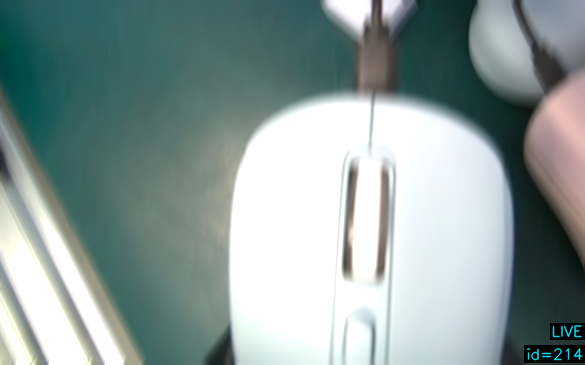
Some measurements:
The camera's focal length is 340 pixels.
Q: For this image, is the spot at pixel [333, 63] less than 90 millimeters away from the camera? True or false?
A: false
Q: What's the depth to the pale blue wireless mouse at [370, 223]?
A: 66 millimeters
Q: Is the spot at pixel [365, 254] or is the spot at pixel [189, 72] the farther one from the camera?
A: the spot at pixel [189, 72]
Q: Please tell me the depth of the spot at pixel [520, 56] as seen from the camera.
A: 130 millimeters
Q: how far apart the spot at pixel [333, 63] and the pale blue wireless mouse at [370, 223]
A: 135 millimeters
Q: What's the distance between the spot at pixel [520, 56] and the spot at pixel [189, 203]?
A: 184 millimeters
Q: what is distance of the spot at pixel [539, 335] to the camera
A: 151 millimeters
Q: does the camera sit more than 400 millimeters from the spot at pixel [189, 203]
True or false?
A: false
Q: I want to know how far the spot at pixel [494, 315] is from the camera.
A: 66 millimeters
